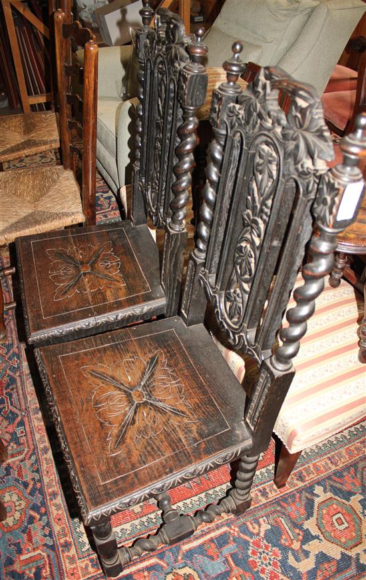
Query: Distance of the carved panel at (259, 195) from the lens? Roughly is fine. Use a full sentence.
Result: The carved panel at (259, 195) appears at a camera distance of 4 ft.
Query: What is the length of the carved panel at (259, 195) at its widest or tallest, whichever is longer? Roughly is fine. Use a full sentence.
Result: The longest side of the carved panel at (259, 195) is approximately 2 ft.
